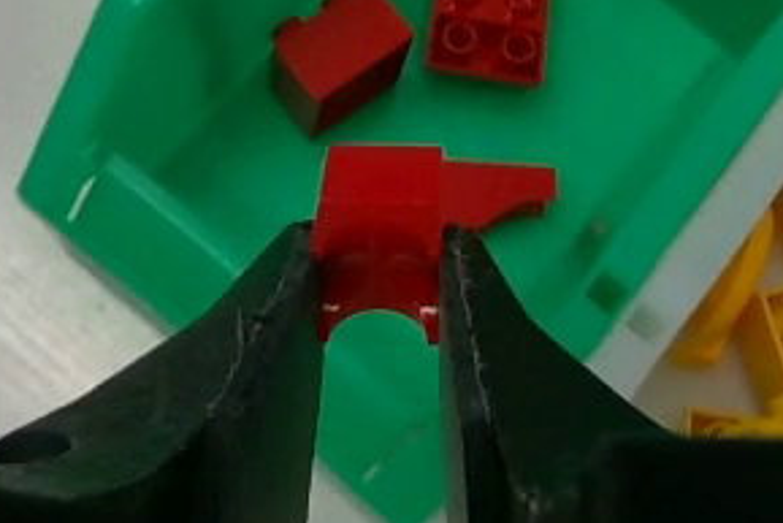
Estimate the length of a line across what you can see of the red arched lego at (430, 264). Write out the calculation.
Physical size ≈ 2.6 cm
Edge pixels: (429, 340), (433, 147)
Size in the image = √((433 − 429)² + (340 − 147)²) = 193 px
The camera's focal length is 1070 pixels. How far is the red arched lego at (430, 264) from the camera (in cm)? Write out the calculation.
Distance from the camera = focal length × physical size ÷ size in the image = 1070 × 2.6 ÷ 193 = 14.4 cm
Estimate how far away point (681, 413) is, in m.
0.275
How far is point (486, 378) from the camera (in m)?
0.091
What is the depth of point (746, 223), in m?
0.219
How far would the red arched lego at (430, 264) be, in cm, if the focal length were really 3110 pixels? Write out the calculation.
Distance from the camera = focal length × physical size ÷ size in the image = 3110 × 2.6 ÷ 193 = 41.9 cm
